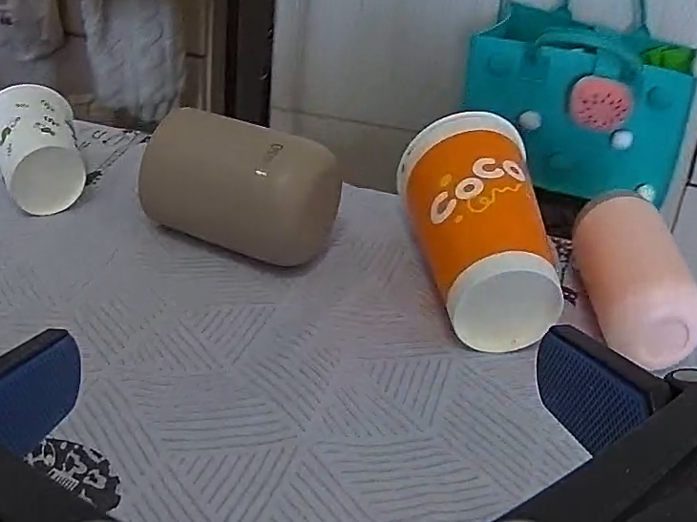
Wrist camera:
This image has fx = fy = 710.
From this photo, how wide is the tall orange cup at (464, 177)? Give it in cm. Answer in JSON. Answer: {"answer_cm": 6.9}
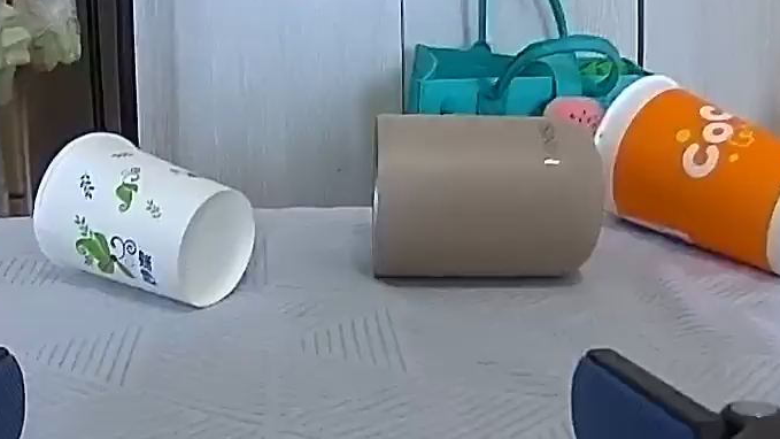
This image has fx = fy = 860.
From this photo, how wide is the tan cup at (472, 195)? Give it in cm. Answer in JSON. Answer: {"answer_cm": 7.4}
